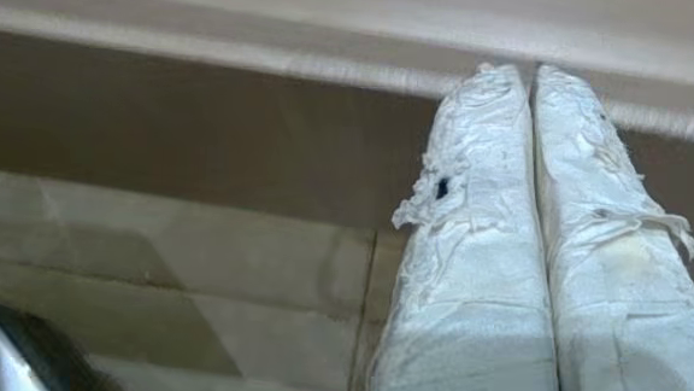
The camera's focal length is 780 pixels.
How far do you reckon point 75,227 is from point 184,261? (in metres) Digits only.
0.09
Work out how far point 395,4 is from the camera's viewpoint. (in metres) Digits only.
0.39
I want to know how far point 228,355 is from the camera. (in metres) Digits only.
0.61
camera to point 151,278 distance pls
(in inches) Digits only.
25
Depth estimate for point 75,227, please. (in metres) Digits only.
0.64
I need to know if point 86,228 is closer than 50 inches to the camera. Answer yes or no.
yes
